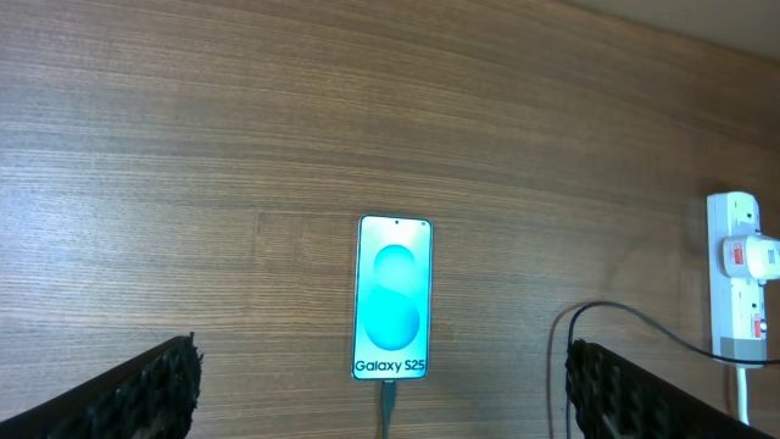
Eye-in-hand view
hand lateral shift for the phone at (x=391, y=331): 1 mm right
fingertips to the phone along approach axis: 205 mm
